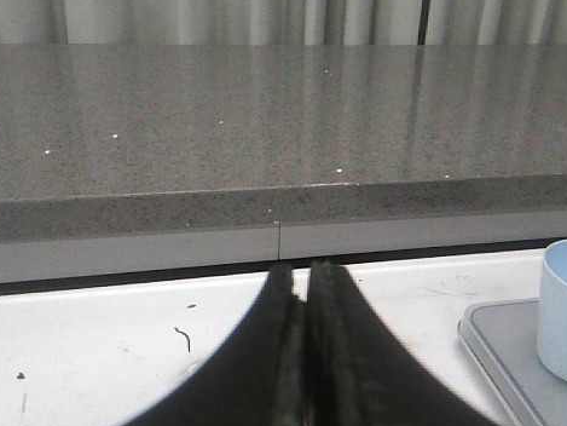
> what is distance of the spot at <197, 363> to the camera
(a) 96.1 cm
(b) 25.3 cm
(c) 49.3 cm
(c)
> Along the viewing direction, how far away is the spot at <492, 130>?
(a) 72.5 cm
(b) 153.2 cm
(a)
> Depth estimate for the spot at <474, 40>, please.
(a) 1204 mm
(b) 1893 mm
(a)
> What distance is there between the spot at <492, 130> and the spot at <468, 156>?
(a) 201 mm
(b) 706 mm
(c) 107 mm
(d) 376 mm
(c)
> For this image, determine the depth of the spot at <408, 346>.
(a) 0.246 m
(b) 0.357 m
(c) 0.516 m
(c)
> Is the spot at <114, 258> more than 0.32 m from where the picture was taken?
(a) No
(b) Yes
(b)
